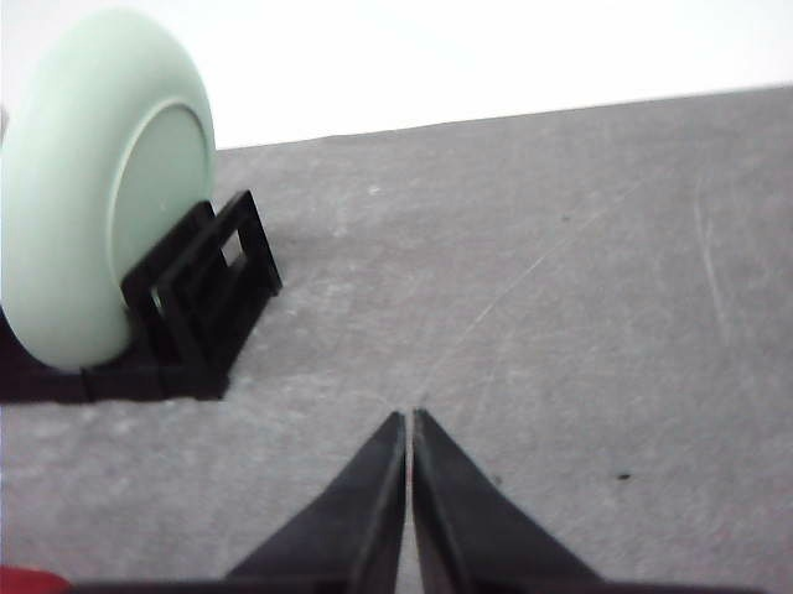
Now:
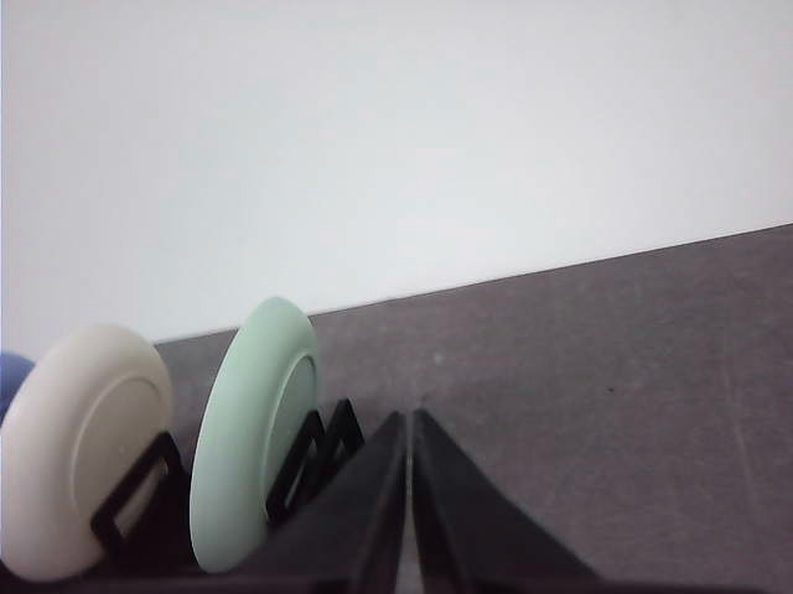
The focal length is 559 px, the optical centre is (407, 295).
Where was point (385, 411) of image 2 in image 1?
[304, 237]
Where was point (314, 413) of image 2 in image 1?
[204, 204]
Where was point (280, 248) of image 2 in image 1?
[199, 57]
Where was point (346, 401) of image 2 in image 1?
[246, 193]
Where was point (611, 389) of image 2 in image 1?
[565, 219]
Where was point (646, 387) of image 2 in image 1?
[605, 218]
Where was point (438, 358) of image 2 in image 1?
[372, 189]
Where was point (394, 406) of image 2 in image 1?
[314, 232]
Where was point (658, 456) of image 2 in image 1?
[612, 278]
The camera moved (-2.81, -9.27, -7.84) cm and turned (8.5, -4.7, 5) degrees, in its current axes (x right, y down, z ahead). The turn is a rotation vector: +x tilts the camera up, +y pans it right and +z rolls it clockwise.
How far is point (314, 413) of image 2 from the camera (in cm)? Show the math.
Match in image 1: (204, 204)
Lens distortion: small
With the camera's turn undone = (204, 204) rotated by (-8.5, 4.7, -5) degrees = (253, 304)
Parallax in y = 304 - 413 = -109 px
Pixels from centre = 304 - 295 = 9 px
Depth = (focal length · move down - pixels from centre · move ahead) / parallax = (559 · (-9.27) - 9 · (-7.84)) / (-109) = (-5181.93 - (-70.56)) / (-109) = -5111.37 / (-109) = 46.9 cm
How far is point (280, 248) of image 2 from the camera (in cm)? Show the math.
Match in image 1: (199, 57)
Lens distortion: small
With the camera's turn undone = (199, 57) rotated by (-8.5, 4.7, -5) degrees = (243, 170)
Parallax in y = 170 - 248 = -78 px
Pixels from centre = 170 - 295 = -125 px
Depth = (focal length · move down - pixels from centre · move ahead) / parallax = (559 · (-9.27) - (-125) · (-7.84)) / (-78) = (-5181.93 - 980) / (-78) = -6161.93 / (-78) = 79.0 cm
